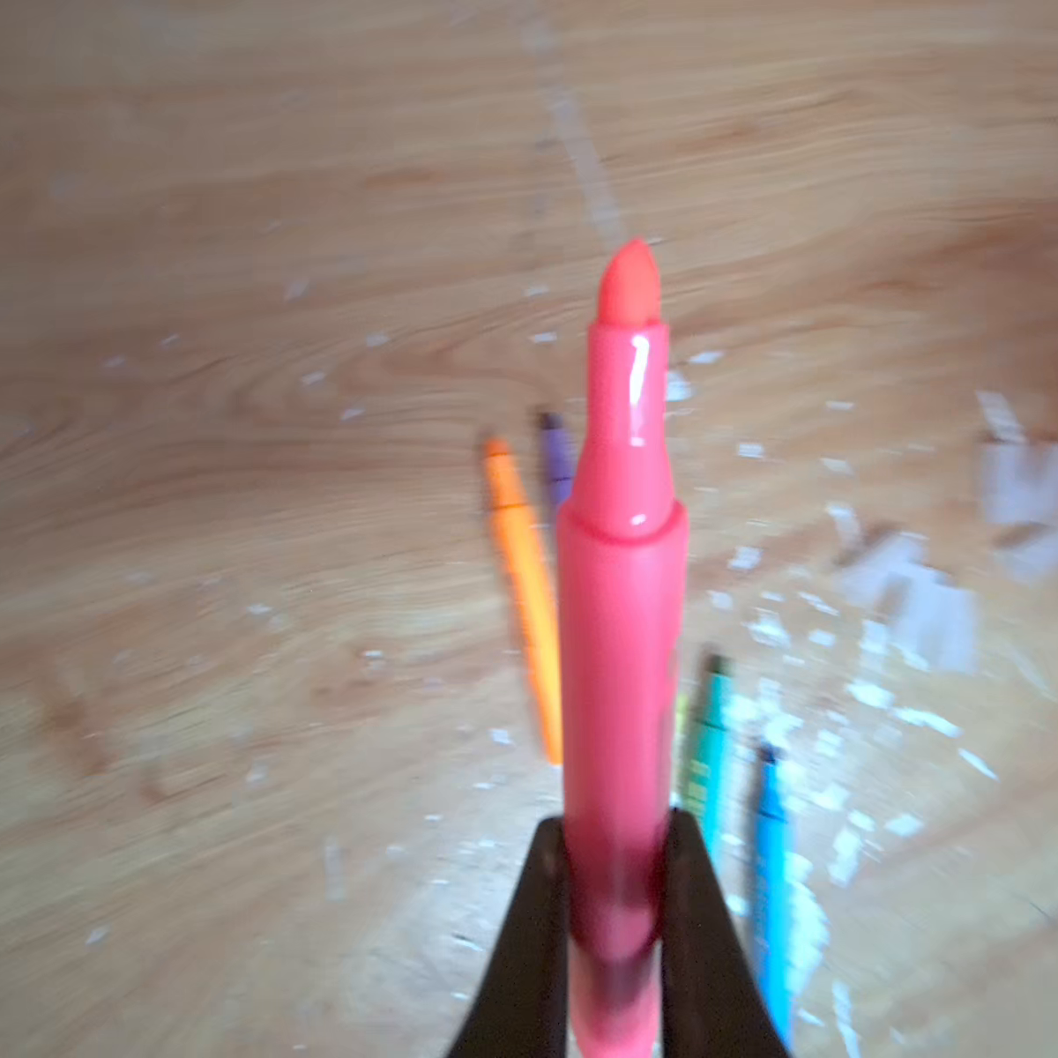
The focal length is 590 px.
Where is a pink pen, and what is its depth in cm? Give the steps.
Position in the image: (629, 828)
Edge pixels: (561, 649), (674, 649)
Span in pixels = 674 − 561 = 113 px
Physical span ≈ 1.3 cm
Depth = focal length × physical span / span in pixels = 590 × 1.3 / 113 = 6.8 cm
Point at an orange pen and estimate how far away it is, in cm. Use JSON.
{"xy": [512, 516], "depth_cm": 22.6}
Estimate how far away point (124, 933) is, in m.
0.20
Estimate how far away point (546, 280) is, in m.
0.24
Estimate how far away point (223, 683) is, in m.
0.21
